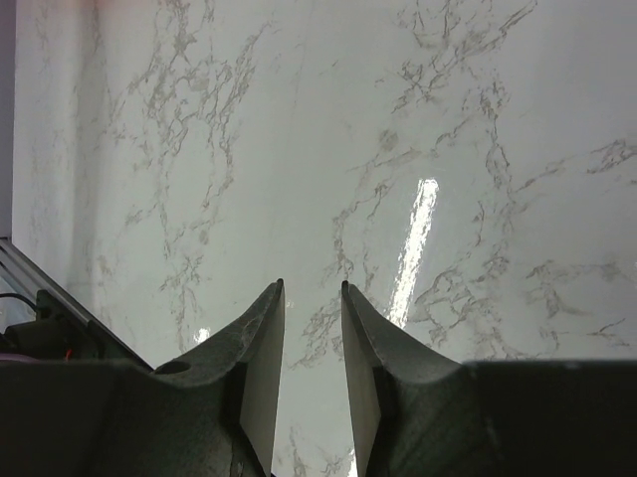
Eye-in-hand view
The estimated depth of the surface at column 618, row 184 from the camera is 17 cm.
The direct distance between the surface at column 552, row 94 and the surface at column 71, row 403 works out to 22 cm.
Relative to the camera, the surface at column 502, row 60 sits at a depth of 20 cm.
The camera sees the surface at column 552, row 94 at a depth of 19 cm.
In camera coordinates, the surface at column 72, row 42 has a depth of 48 cm.
The distance from the camera to the surface at column 71, row 403 is 3 cm.
